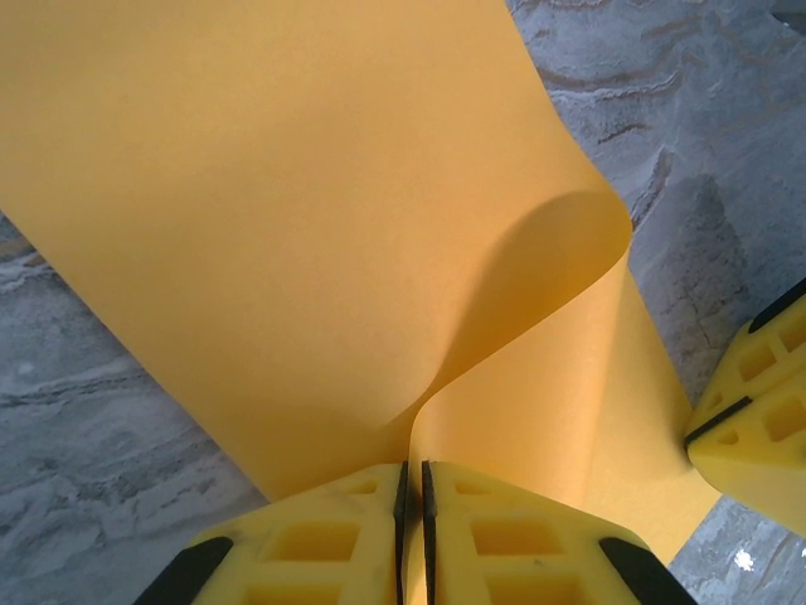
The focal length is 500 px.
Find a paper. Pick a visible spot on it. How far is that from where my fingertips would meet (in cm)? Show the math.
Where the fingertips would meet: pixel (416, 489), depth ~ 9.3 cm
Paper: pixel (331, 211), depth ~ 8.8 cm
Forward = object depth - fingertip depth = 8.8 - 9.3 = -0.5 cm
Right of the fingertips ~ -1.5 cm
Down from the fingertips ~ -5.1 cm
Distance = sqrt(forward**2 + right**2 + down**2) = sqrt((-0.5)**2 + (-1.5)**2 + (-5.1)**2) = 5.3 cm
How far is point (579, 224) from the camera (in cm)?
11.2
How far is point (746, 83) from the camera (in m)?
0.134
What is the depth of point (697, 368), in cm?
13.5
